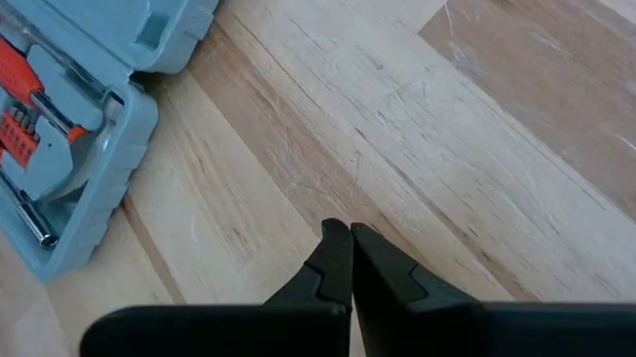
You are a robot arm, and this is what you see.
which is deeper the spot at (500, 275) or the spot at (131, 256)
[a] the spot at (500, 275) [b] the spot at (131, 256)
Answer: b
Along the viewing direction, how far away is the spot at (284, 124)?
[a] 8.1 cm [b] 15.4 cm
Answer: b
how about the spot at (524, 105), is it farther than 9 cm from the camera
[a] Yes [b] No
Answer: a
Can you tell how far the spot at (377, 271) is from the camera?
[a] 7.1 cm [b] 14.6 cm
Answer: a
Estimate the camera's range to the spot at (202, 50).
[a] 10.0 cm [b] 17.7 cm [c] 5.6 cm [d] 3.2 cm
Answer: b
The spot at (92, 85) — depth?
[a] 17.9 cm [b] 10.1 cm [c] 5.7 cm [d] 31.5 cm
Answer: a
